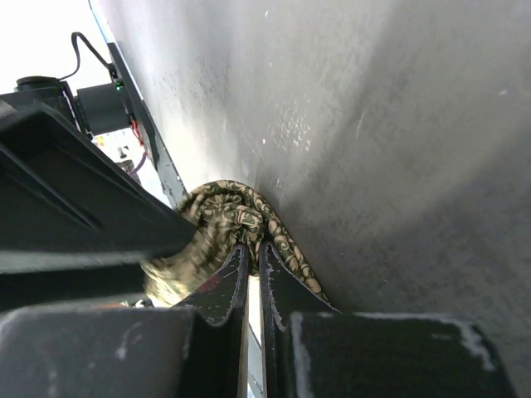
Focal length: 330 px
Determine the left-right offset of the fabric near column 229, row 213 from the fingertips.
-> Left 0.011 m.
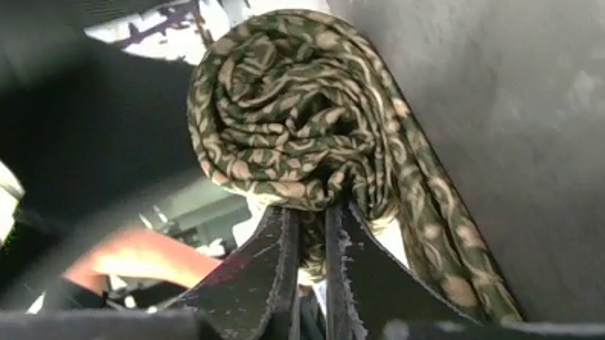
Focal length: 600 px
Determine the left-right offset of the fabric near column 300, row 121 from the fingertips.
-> Left 0.003 m.
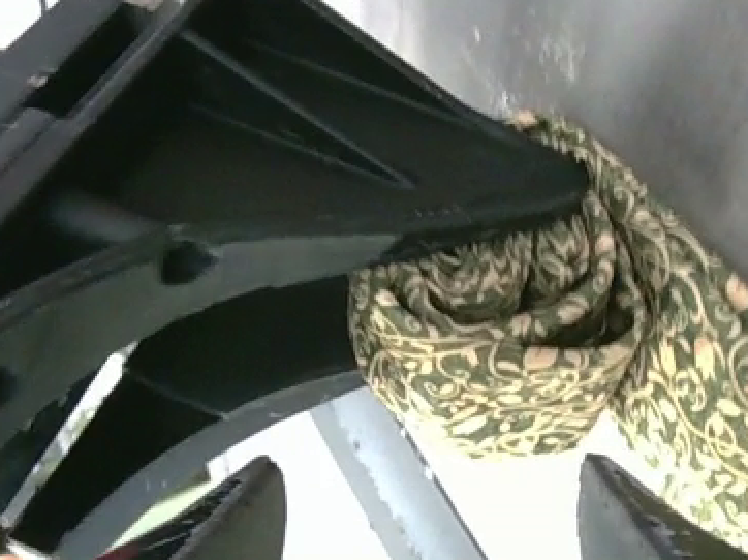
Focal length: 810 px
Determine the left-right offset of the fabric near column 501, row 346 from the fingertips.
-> Right 0.013 m.
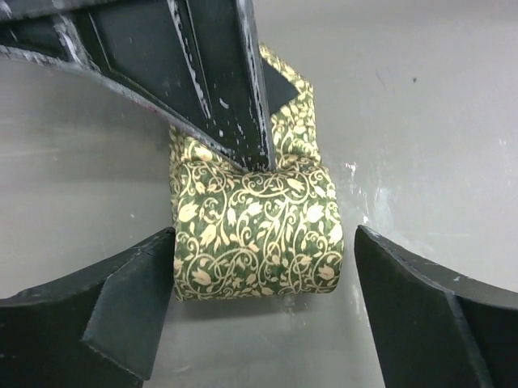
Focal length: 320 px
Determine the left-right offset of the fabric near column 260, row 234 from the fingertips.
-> Left 0.002 m.
